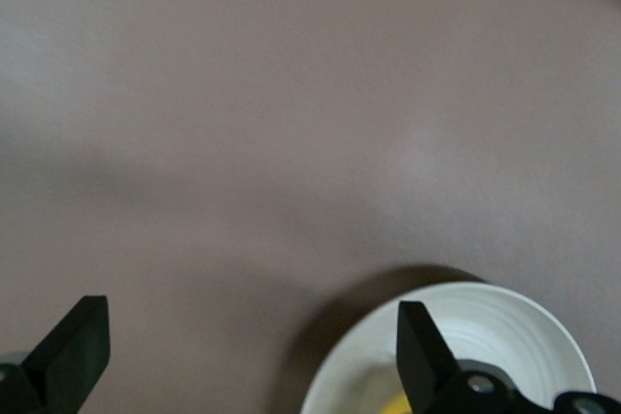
Should the jaws be shifted right to match up with the cream plate located at 507,337? -> Yes.
fingertips to the cream plate located at 507,337, forward component along the gripper's pointing direction only in cm? -> Approx. 13.5 cm.
In the gripper frame, how far must I translate up or down so I'm aligned with the cream plate located at 507,337 in cm? -> Down: 7.5 cm.
